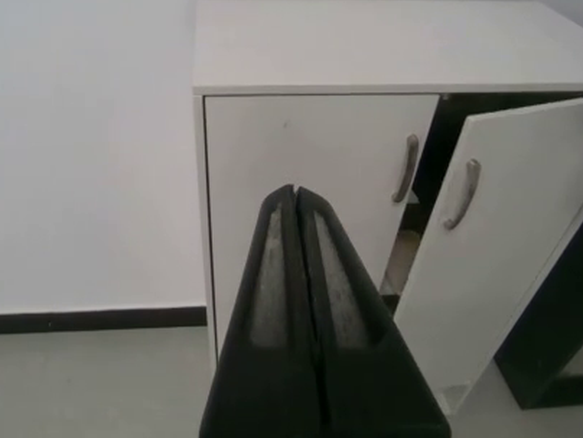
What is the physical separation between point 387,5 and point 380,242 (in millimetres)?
315

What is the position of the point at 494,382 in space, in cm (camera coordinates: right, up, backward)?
(43.7, -35.5, -106.7)

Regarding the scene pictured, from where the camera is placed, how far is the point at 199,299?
1.037 m

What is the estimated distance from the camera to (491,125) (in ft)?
1.670

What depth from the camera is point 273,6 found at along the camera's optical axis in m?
0.614

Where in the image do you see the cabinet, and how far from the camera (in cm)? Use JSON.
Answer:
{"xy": [403, 44], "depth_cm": 53.9}

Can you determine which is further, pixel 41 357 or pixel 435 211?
pixel 41 357

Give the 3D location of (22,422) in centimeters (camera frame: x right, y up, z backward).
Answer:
(-53.3, -40.3, -90.1)

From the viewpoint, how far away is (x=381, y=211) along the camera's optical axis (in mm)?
569

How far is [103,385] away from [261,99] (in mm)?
790

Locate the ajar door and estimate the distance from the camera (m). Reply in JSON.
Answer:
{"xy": [518, 232], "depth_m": 0.631}

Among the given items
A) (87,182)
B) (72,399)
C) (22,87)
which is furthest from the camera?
(72,399)

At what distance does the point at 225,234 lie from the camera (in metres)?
0.546

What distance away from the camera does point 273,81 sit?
17.32 inches

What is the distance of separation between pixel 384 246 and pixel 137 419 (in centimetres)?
64.7

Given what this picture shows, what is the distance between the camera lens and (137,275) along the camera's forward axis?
965 mm

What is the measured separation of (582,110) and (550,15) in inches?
8.38

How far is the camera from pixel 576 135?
1.762 ft

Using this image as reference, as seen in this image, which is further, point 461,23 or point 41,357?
point 41,357
